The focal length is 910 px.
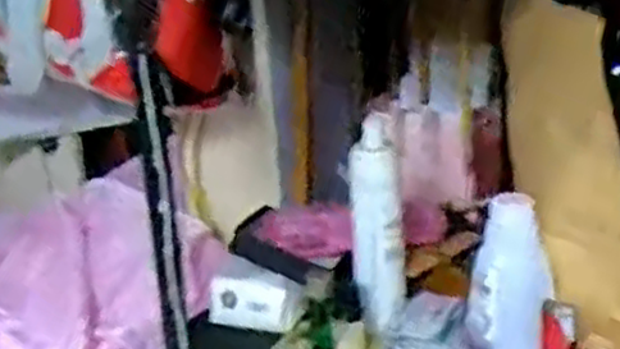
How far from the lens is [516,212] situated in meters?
0.641

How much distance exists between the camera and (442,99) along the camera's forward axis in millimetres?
825

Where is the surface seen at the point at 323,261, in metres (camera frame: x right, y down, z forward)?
(0.011, 0.072, 0.760)

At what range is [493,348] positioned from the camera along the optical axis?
0.645 metres

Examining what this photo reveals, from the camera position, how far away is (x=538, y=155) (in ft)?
2.114

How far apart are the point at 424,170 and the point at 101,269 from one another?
1.287 ft

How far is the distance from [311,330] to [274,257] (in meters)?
0.067

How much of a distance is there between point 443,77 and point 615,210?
0.265 m

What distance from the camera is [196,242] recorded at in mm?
1005

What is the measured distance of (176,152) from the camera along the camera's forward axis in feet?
3.607

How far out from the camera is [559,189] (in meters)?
0.628

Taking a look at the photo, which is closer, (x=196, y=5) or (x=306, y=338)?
(x=306, y=338)

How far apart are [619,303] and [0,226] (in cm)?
84.2

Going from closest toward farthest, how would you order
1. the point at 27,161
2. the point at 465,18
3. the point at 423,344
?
the point at 423,344 → the point at 465,18 → the point at 27,161

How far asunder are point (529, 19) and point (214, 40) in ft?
1.213

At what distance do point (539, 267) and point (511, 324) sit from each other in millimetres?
44

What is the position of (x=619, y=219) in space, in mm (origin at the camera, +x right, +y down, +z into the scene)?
(197, 28, 587)

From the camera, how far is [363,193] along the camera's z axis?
0.706 meters

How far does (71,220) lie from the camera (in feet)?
3.534

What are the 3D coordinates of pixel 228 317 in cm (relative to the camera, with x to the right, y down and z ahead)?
(-6.8, 11.9, 76.2)

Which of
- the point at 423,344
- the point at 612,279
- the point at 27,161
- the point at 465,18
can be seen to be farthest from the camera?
the point at 27,161

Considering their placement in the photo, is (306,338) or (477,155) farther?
(477,155)

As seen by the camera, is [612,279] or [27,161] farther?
[27,161]
